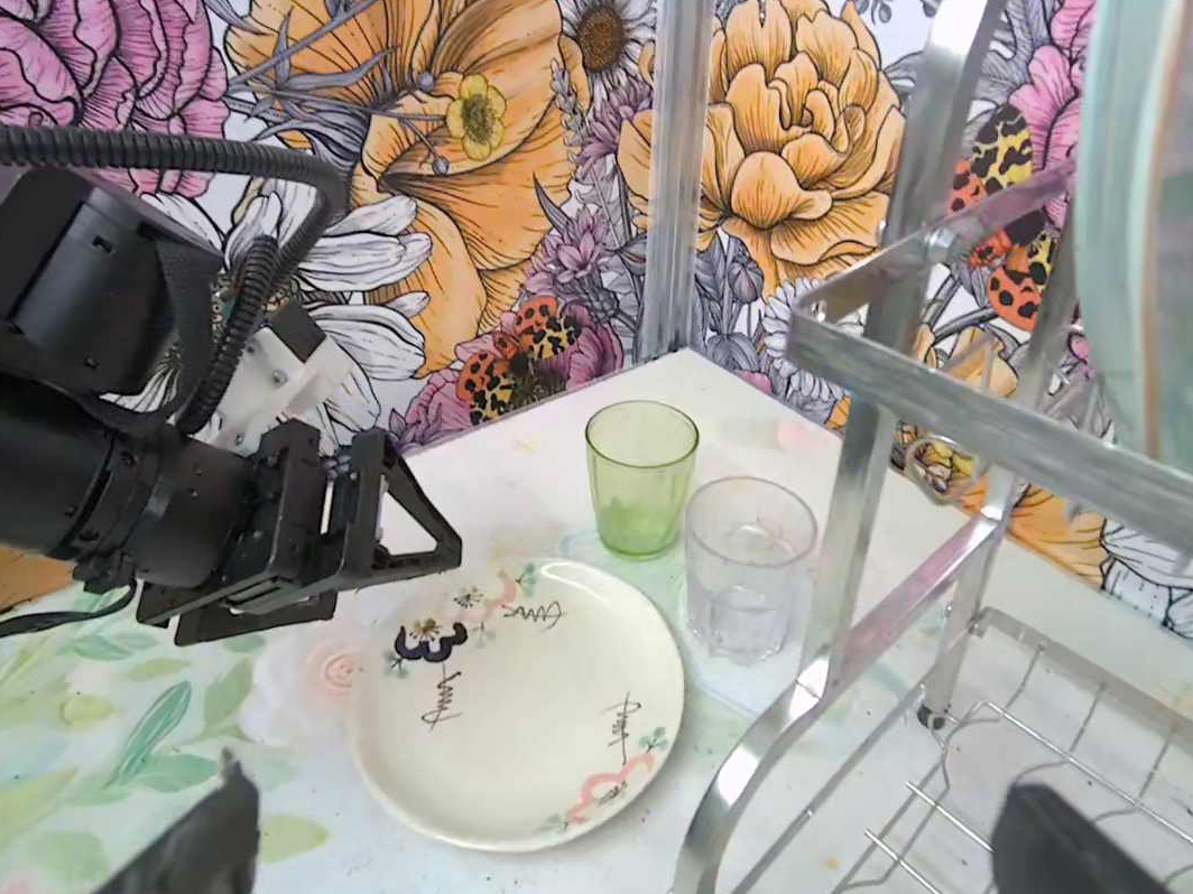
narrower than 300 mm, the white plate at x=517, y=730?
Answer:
yep
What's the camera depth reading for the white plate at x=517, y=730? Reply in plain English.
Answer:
450 mm or so.
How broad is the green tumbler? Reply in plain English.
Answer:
Somewhere near 69 mm.
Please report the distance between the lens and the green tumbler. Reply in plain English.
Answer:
I'd estimate 584 mm.
